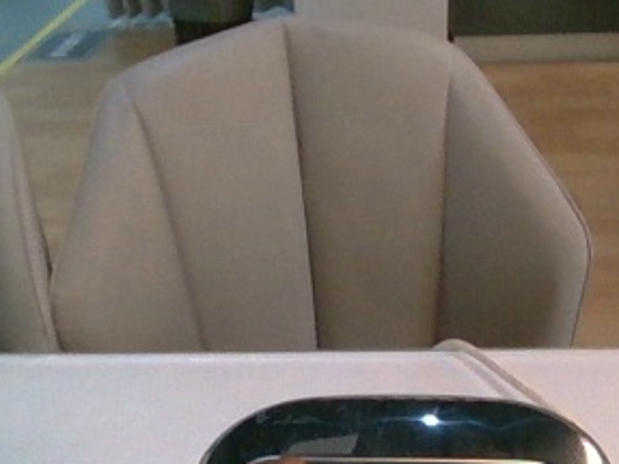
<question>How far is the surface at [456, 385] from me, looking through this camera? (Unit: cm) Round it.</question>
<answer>approx. 63 cm</answer>
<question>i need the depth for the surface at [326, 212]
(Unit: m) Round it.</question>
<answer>approx. 0.86 m</answer>
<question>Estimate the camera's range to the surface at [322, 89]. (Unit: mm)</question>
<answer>approx. 846 mm</answer>
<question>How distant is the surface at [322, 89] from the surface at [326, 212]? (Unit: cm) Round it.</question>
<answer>approx. 12 cm</answer>
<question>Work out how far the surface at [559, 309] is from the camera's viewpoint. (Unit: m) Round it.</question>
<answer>approx. 0.79 m</answer>
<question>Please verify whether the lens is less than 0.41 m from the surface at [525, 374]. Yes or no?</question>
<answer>no</answer>
